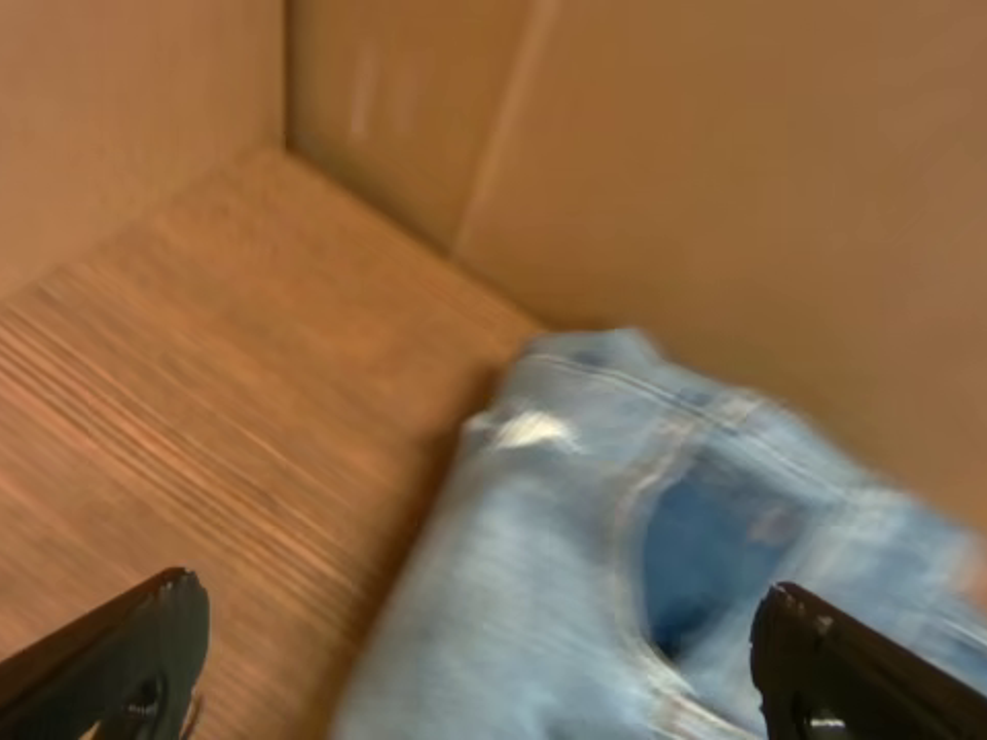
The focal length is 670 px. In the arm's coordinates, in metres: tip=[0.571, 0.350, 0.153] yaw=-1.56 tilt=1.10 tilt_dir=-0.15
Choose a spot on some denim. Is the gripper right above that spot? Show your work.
Denim: at (650, 494)
Spot straight below the gripper: (362, 720)
Error right in the image ≈ 0.090 m
Error up in the image ≈ 0.073 m
Image right, in the arm's axes = (cos(yaw), sin(yaw)) = (cos(-1.56), sin(-1.56)) = (0.011, -1.000)
Image up, in the arm's axes = (-sin(yaw), cos(yaw)) = (1.000, 0.011)
Move = error right * image right + error up * image up = 0.090 * (0.011, -1.000) + 0.073 * (1.000, 0.011) = (0.074, -0.089) m
New position = tip + move = (0.571, 0.350) + (0.074, -0.089) = (0.645, 0.261) m
Length of the move = sqrt(0.074^2 + (-0.089)^2) = 0.116 m
Lined up (within 0.02 m)? 0.116 >= 0.02, so no
